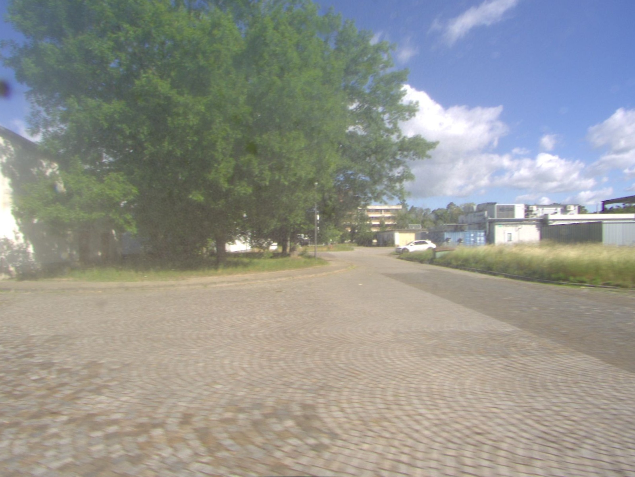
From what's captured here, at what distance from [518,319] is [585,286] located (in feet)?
27.8

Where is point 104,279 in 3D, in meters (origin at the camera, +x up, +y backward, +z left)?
(-1.50, -14.39, 8.11)

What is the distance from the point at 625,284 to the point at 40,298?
61.1 ft

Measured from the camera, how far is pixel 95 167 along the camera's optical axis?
14.2 m

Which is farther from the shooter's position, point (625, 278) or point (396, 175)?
point (396, 175)

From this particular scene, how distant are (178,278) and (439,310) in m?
10.4

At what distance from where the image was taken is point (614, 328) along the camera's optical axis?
23.5 feet

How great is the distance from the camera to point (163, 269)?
55.8 feet

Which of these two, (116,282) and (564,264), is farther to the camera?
(564,264)

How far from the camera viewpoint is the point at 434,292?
477 inches

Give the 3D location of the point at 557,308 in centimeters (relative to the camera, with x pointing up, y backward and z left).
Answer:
(-156, -938, -557)

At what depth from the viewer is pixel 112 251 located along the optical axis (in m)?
22.7

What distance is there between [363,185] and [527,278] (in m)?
13.5

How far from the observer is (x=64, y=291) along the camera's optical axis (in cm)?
1237

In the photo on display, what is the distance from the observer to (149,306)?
9.26m

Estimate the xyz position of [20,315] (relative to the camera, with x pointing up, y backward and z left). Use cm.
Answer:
(-160, -811, 648)

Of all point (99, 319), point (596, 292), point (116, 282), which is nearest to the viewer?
point (99, 319)

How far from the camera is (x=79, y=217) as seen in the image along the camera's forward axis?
502 inches

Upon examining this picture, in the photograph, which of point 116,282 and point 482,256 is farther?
point 482,256

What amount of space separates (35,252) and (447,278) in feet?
57.3

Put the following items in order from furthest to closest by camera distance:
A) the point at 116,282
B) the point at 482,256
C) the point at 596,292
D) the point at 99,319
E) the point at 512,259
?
the point at 482,256
the point at 512,259
the point at 116,282
the point at 596,292
the point at 99,319

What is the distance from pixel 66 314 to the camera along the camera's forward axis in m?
8.35

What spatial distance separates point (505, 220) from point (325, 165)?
36.5 metres
